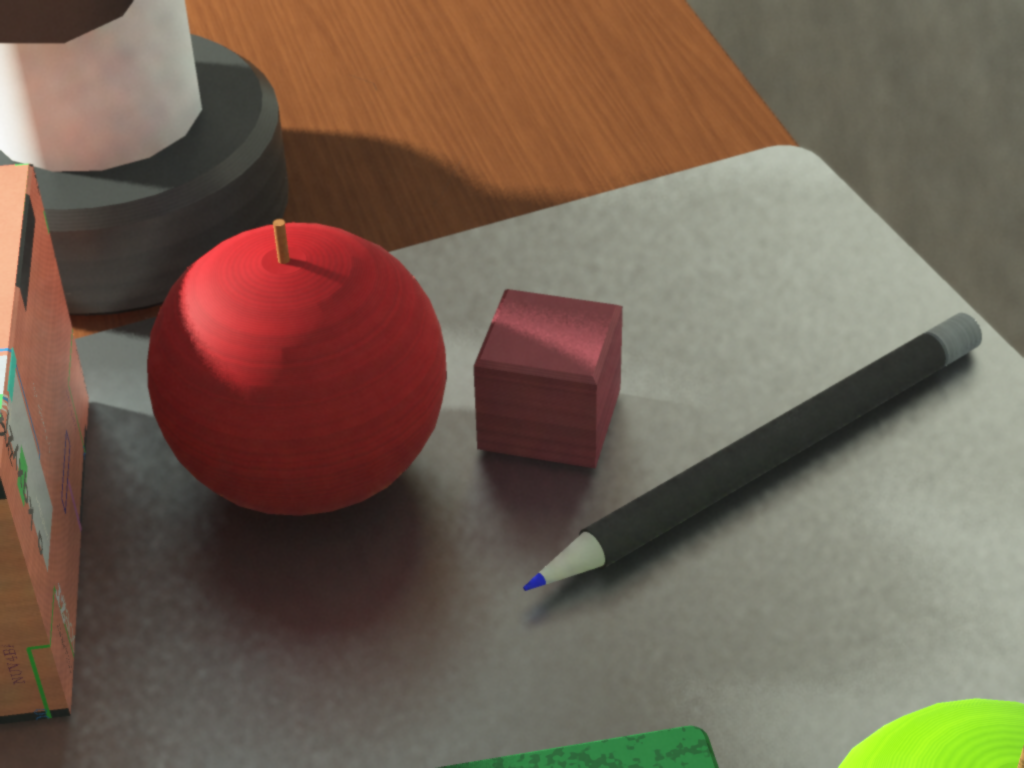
What's the distance to the pen at x=761, y=450 from the camera position?
Answer: 42.0 centimetres.
Looking at this photo, what's the depth of the surface at x=741, y=68?
Answer: 126.4 centimetres.
Which has the larger distance to the camera, the surface at x=306, y=103 or the surface at x=101, y=453?
Answer: The surface at x=306, y=103.
Tell me: the surface at x=246, y=218 or the surface at x=314, y=496, which is nearer the camera?
Answer: The surface at x=314, y=496.
Can you tell if the cube at x=548, y=377 is more than 19 centimetres away from the camera? Answer yes or no.
Answer: Yes.
depth from camera for the surface at x=97, y=92
Answer: 45.5 centimetres.
Based on this photo, what's the distance between the pen at x=761, y=450 and the surface at x=246, y=218?
Answer: 15.6 centimetres.
I want to know how far the surface at x=86, y=25 is from the camera.
Answer: 42.6 centimetres.
